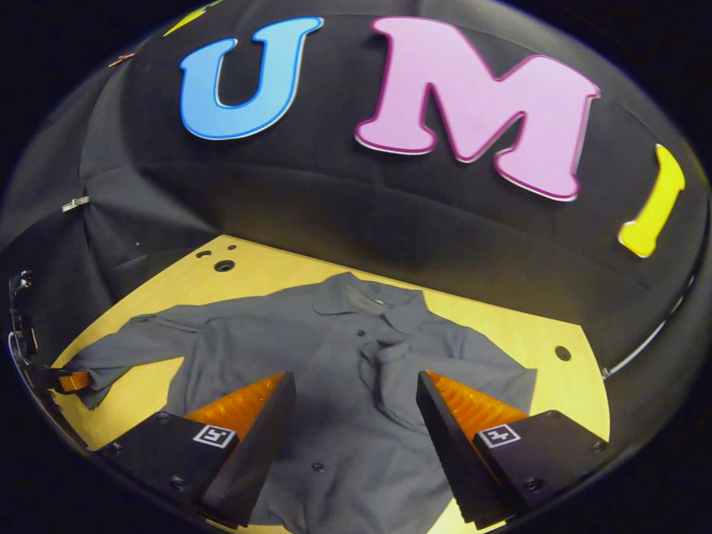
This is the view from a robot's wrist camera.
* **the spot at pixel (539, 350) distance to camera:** 40.2 cm
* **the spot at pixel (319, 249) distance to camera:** 56.8 cm
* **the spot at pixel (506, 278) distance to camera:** 45.4 cm
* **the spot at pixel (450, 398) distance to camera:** 10.0 cm
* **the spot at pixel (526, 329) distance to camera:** 46.4 cm
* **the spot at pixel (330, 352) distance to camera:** 37.1 cm
